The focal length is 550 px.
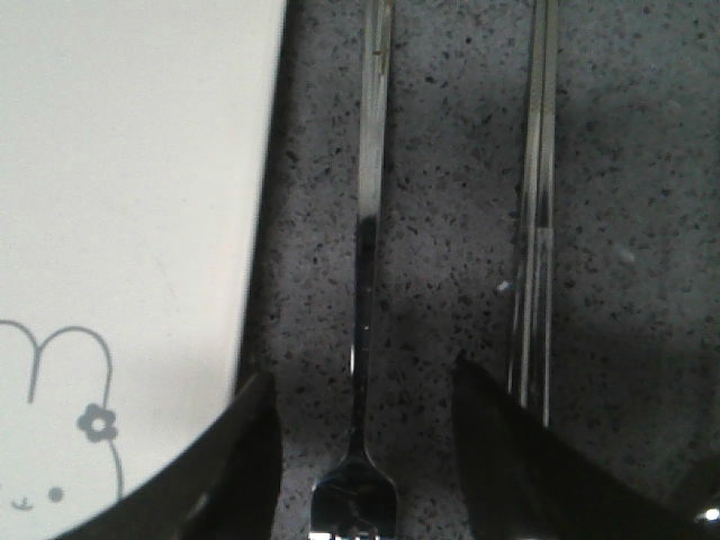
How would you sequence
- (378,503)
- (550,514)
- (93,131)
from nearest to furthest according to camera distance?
(550,514)
(378,503)
(93,131)

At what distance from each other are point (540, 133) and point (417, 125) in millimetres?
37

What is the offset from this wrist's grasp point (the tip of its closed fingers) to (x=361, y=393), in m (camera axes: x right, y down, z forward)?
(-0.001, 0.009, 0.049)

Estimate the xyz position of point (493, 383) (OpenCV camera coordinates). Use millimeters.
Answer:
(25, 23, 102)

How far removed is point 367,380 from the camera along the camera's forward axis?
0.166 metres

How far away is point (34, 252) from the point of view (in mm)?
170

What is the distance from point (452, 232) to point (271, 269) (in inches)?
2.24

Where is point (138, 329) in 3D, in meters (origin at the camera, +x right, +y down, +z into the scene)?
(-0.066, 0.022, 0.168)

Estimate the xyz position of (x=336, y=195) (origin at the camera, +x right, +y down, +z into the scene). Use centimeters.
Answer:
(-0.6, -1.9, 17.1)

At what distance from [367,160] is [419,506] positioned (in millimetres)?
105

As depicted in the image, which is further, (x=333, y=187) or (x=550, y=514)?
(x=333, y=187)

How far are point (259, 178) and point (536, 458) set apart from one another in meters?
0.109

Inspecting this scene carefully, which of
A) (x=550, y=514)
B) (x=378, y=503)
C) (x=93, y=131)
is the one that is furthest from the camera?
(x=93, y=131)

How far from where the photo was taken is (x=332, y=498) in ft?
0.498

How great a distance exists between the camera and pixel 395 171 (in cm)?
17.2

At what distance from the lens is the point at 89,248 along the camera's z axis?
17.0 centimetres

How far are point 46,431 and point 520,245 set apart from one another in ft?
0.500

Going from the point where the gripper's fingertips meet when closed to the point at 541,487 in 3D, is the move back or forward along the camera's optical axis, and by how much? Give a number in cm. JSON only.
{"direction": "back", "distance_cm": 4.6}

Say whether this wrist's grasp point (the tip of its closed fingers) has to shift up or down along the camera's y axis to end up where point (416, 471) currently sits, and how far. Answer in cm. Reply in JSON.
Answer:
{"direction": "down", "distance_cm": 3.2}

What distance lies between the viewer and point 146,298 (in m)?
0.169

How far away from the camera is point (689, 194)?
170 mm

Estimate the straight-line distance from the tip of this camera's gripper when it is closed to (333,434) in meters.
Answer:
0.055

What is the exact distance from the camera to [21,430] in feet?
0.548

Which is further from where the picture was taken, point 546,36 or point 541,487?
point 546,36

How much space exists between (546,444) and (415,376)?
3.43 inches

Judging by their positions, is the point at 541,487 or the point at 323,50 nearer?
the point at 541,487

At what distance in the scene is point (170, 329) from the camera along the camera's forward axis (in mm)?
168
